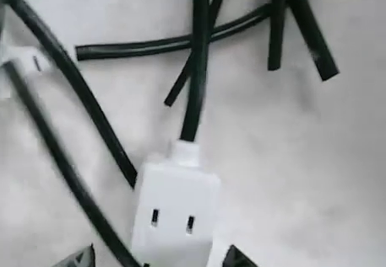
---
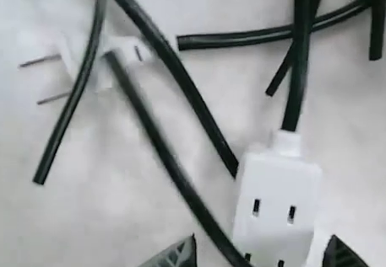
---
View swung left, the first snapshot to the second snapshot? Yes.
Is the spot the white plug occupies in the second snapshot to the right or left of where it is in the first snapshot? Right.
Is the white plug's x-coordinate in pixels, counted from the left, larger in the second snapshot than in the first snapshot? Yes.
